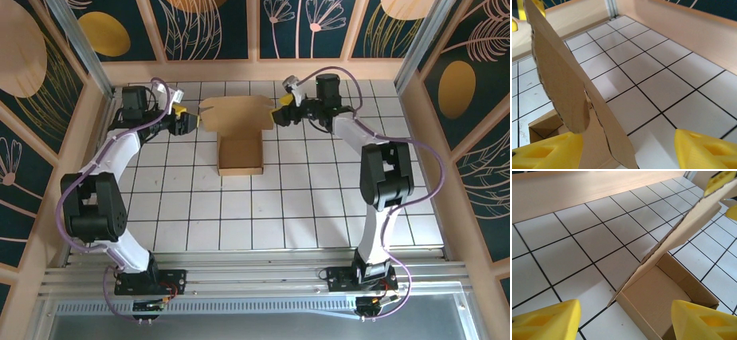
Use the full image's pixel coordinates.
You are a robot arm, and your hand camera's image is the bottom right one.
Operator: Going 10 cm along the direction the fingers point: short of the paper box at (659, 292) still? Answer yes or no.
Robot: yes
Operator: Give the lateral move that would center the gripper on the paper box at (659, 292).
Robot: 3.2 in to the right
